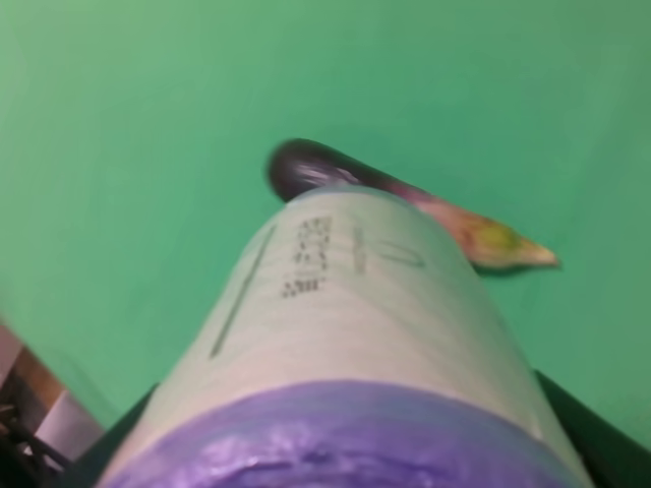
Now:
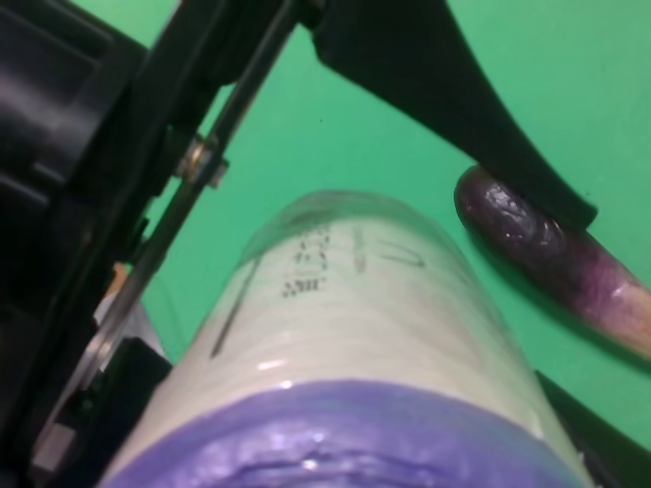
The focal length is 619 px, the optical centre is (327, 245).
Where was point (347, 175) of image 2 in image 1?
[187, 197]
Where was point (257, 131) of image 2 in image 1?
[101, 188]
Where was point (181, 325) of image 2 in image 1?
[94, 387]
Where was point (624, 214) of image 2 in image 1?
[414, 145]
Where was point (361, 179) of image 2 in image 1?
[200, 196]
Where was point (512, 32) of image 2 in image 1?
[276, 23]
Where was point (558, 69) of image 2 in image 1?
[324, 41]
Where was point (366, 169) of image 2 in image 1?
[201, 186]
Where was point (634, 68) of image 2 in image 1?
[381, 18]
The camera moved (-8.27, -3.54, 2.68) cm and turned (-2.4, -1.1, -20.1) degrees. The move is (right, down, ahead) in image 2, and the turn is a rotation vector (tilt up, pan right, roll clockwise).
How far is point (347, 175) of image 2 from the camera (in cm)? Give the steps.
In image 1: (187, 197)
Lens distortion: small
Without the rotation = (187, 197) rotated by (2.4, 1.1, 20.1) degrees = (228, 128)
Disparity in x = 228 - 347 = -119 px
Pixels from centre = 228 - 327 = -99 px
Depth = (focal length * move right - pixels from centre * move ahead) / disparity = (619 * (-8.27) - (-99) * 2.68) / (-119) = (-5119.13 - (-265.32)) / (-119) = -4853.81 / (-119) = 40.8 cm
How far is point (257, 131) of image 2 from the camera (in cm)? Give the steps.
In image 1: (101, 188)
Lens distortion: small
Without the rotation = (101, 188) rotated by (2.4, 1.1, 20.1) degrees = (150, 90)
Disparity in x = 150 - 257 = -107 px
Pixels from centre = 150 - 327 = -177 px
Depth = (focal length * move right - pixels from centre * move ahead) / disparity = (619 * (-8.27) - (-177) * 2.68) / (-107) = (-5119.13 - (-474.36)) / (-107) = -4644.77 / (-107) = 43.4 cm
